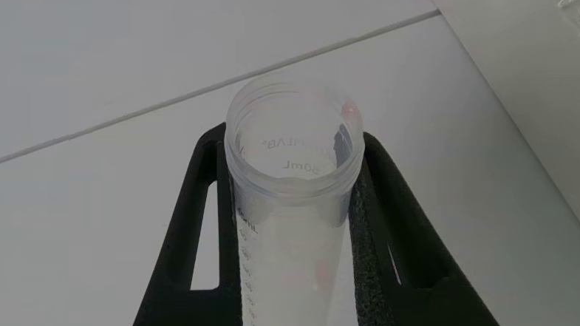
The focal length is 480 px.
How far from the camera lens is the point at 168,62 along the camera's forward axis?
0.402 metres

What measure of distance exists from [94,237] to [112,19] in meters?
0.204

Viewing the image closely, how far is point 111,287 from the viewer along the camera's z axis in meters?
0.331

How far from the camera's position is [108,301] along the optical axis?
327 mm

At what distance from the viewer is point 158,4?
0.428 metres

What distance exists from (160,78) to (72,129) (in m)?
0.085

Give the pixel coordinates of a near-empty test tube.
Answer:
[290, 207]

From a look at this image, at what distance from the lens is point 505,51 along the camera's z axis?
350 mm

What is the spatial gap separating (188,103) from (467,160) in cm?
21.9

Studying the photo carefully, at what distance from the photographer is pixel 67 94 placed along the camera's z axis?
0.396 m

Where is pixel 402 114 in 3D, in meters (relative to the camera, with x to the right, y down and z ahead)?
(0.085, -0.037, 0.373)

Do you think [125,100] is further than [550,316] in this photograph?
Yes

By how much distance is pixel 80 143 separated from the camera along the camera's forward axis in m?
0.376

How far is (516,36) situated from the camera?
0.337 meters

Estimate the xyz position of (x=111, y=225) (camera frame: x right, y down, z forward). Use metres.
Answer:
(-0.135, 0.047, 0.349)

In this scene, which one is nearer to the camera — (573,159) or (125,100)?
(573,159)

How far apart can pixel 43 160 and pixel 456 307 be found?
373 mm

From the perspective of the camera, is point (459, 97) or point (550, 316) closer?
point (550, 316)
